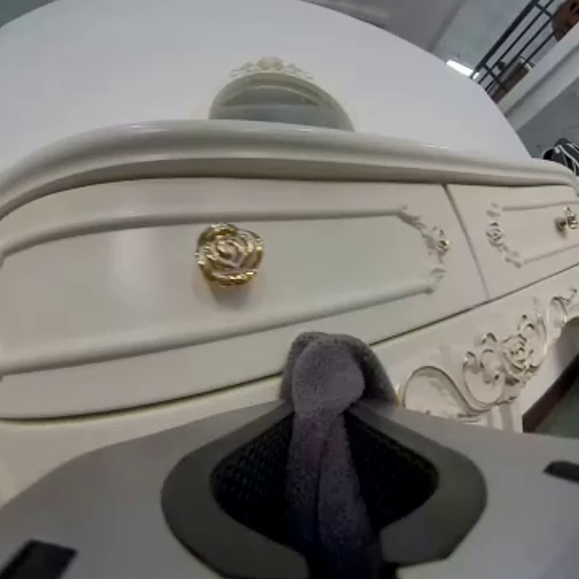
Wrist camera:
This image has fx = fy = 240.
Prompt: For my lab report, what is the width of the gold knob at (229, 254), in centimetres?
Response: roughly 2.9 cm

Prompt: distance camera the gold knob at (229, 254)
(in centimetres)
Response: roughly 10.4 cm

